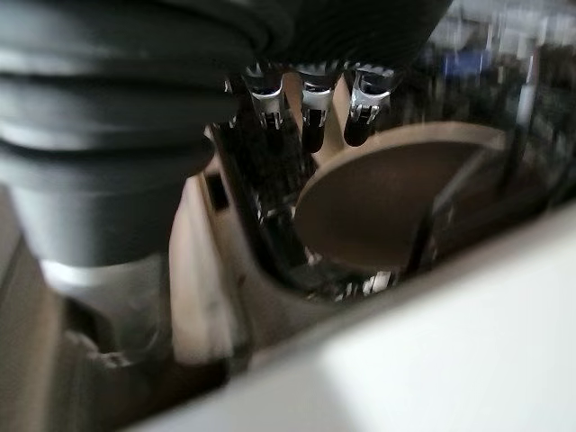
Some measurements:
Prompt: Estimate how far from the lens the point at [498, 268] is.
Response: ~0.143m

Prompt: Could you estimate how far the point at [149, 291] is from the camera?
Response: ~0.084m

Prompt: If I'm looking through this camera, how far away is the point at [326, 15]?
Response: ~0.064m

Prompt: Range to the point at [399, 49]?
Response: ~0.077m

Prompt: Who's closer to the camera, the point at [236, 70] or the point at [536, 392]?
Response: the point at [236, 70]

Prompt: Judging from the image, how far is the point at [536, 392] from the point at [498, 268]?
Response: ~0.055m

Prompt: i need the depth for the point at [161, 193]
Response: ~0.067m

